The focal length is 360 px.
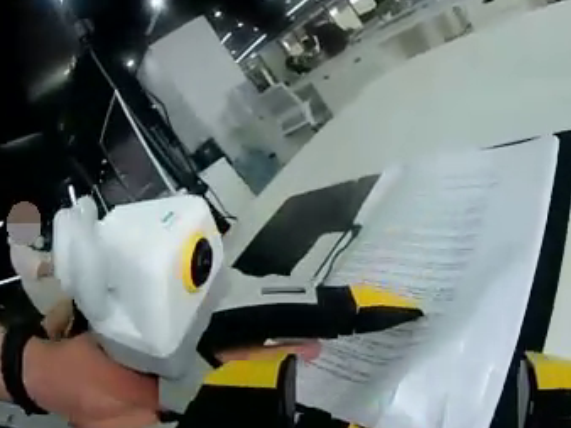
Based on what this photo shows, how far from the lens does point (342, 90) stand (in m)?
2.795

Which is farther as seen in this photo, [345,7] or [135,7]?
[345,7]

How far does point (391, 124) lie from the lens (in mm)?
602

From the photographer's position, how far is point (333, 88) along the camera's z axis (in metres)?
2.856

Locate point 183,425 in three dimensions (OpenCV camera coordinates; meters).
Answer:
(-0.029, 0.050, 0.075)

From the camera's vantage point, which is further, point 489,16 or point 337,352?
point 489,16

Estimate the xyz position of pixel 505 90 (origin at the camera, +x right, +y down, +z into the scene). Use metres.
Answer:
(0.294, -0.175, 0.402)

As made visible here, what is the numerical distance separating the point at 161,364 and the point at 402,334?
0.148m

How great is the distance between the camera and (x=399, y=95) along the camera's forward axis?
72.5 cm

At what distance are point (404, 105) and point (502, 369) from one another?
1.917 ft

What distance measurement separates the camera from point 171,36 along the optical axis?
4351 millimetres

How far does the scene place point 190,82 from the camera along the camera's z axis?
4.343 metres

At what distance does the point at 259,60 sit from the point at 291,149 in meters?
1.928

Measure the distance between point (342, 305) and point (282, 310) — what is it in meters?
0.036

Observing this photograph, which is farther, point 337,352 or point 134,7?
point 134,7

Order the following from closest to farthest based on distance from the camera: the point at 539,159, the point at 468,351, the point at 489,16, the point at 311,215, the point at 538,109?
the point at 468,351 < the point at 539,159 < the point at 538,109 < the point at 311,215 < the point at 489,16

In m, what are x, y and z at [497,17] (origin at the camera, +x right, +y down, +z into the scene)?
(1.245, -1.271, 1.714)

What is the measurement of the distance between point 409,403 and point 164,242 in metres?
0.143

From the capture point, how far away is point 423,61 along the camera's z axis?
2.863ft

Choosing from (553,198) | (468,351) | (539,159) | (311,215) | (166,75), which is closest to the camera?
(468,351)

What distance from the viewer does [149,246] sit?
139 mm

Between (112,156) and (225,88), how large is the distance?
396.4cm

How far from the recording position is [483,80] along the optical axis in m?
0.481
